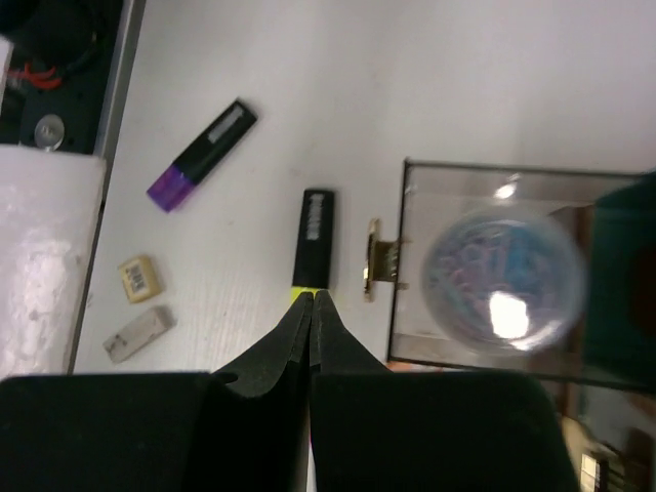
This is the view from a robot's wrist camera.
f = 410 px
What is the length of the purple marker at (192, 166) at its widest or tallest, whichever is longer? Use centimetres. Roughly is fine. 10 centimetres
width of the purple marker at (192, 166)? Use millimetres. 25 millimetres
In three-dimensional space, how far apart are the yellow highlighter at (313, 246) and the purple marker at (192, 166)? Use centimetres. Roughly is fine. 11 centimetres
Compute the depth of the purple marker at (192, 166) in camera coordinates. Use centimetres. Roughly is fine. 31 centimetres
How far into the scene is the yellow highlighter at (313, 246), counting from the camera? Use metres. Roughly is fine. 0.29 metres
